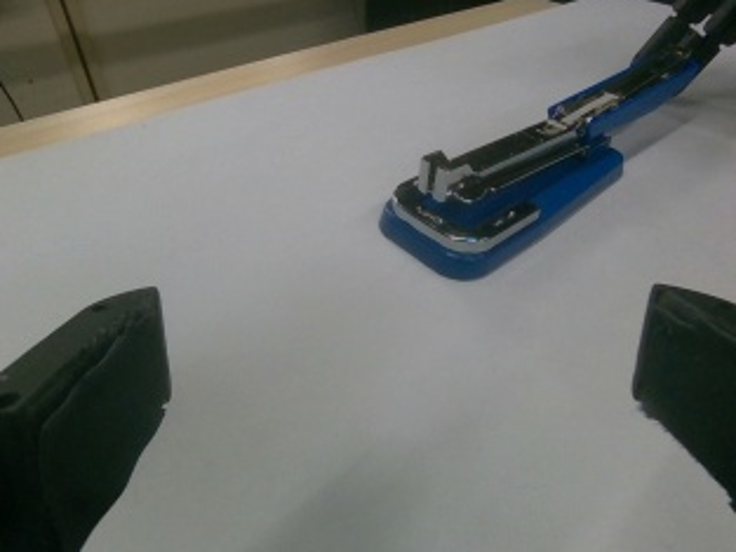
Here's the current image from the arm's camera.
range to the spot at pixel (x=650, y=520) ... 5.6 in
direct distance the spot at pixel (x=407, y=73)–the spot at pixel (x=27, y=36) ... 44.9 in
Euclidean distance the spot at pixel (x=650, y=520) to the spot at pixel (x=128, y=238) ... 8.7 in
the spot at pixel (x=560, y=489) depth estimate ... 5.8 in
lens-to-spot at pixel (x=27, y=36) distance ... 43.3 in
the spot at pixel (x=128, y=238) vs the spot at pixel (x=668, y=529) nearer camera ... The spot at pixel (x=668, y=529)
